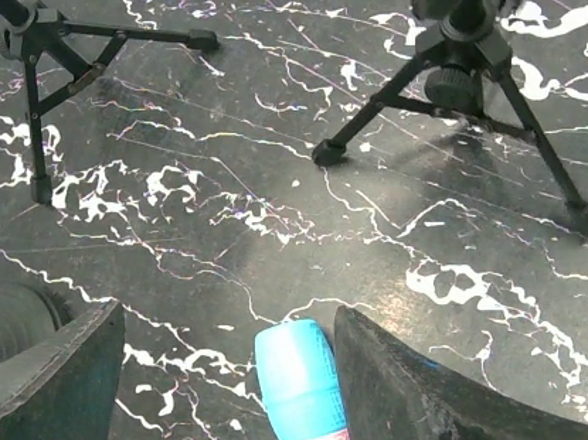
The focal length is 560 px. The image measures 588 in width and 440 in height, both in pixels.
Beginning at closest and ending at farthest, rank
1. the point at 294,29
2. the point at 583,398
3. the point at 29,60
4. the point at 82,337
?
the point at 82,337, the point at 583,398, the point at 29,60, the point at 294,29

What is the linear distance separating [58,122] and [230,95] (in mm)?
147

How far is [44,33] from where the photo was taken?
1.163ft

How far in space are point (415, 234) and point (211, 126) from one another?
6.28 inches

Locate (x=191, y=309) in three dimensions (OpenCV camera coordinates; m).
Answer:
(-0.067, 0.058, 0.357)

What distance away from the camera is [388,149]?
0.354m

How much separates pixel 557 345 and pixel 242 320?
0.175 metres

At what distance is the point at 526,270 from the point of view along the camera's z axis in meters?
0.314

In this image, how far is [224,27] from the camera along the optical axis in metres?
0.413

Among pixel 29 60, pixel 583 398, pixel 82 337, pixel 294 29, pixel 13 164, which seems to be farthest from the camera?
pixel 13 164

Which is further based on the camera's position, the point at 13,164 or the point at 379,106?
the point at 13,164

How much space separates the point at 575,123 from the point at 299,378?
0.210 metres

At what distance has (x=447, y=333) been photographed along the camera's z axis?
0.315m

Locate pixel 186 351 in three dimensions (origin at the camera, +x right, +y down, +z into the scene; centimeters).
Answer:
(-6.9, 8.5, 34.9)

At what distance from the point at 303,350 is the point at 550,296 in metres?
0.135

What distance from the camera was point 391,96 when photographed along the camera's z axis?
0.993ft

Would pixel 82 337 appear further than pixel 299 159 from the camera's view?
No

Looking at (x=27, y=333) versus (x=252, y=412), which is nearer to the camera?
(x=252, y=412)

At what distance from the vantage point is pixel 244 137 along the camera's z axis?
15.07 inches

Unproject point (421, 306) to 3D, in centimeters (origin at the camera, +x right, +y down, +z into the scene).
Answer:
(7.2, 4.9, 32.2)

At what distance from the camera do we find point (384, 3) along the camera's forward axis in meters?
0.383

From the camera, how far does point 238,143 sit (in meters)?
0.382

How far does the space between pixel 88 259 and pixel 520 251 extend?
0.923 feet
